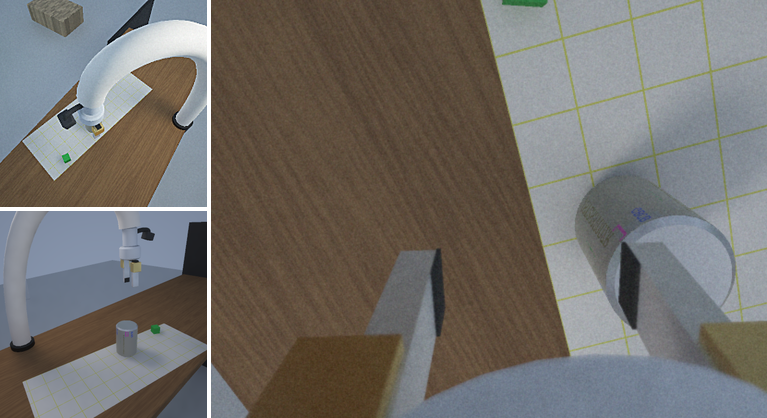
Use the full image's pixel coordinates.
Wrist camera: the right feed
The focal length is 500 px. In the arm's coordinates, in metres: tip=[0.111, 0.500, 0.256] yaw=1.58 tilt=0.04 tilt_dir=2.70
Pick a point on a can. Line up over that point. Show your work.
Can: pixel (650, 220)
Where the gripper would land: (503, 152)
Error right in the image ≈ 0.076 m
Error up in the image ≈ -0.022 m
Image right, in the arm's axes = (cos(yaw), sin(yaw)) = (cos(1.58), sin(1.58)) = (-0.009, 1.000)
Image up, in the arm's axes = (-sin(yaw), cos(yaw)) = (-1.000, -0.009)
Move = error right * image right + error up * image up = 0.076 * (-0.009, 1.000) + (-0.022) * (-1.000, -0.009) = (0.021, 0.076) m
New position = tip + move = (0.111, 0.500) + (0.021, 0.076) = (0.132, 0.576) m
Distance to move = sqrt(0.021^2 + 0.076^2) = 0.079 m
Lined up before the move (within 0.02 m)? 0.079 >= 0.02, so no
